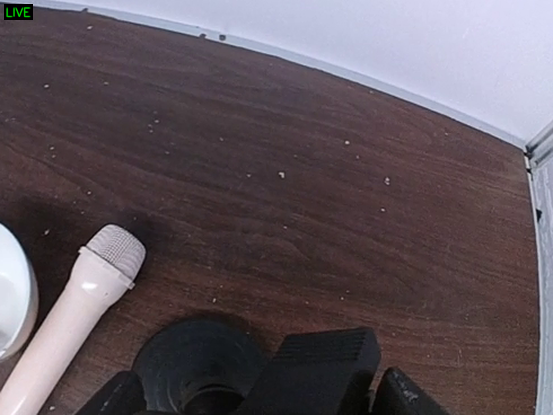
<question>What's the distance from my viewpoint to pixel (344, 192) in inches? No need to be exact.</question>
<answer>15 inches.</answer>
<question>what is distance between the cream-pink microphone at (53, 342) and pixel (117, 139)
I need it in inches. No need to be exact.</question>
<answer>8 inches.</answer>
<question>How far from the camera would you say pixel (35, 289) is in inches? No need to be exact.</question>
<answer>9 inches.</answer>
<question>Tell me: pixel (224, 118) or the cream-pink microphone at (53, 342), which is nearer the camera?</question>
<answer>The cream-pink microphone at (53, 342).</answer>
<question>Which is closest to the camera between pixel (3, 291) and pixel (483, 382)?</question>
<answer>Pixel (3, 291).</answer>
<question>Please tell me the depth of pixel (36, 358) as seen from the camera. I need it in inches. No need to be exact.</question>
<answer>9 inches.</answer>
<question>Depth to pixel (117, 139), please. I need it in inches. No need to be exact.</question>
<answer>14 inches.</answer>
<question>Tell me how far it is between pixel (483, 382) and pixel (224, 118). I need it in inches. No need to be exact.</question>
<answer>15 inches.</answer>
